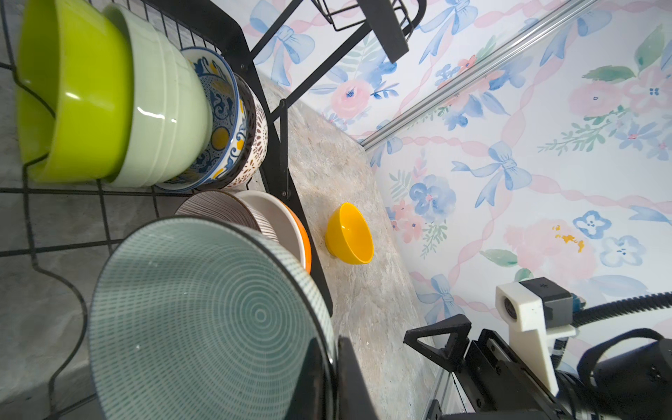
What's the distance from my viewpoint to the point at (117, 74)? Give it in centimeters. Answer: 13
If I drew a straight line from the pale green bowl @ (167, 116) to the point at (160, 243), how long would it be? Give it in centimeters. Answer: 9
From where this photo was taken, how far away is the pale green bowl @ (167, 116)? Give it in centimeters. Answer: 15
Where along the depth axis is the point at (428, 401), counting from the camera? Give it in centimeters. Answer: 52
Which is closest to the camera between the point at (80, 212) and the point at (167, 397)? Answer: point at (167, 397)
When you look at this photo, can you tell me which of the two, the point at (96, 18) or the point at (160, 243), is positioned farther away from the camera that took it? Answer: point at (96, 18)
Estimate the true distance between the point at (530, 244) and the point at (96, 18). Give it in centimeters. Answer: 82
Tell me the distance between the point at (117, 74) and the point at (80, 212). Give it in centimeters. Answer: 11
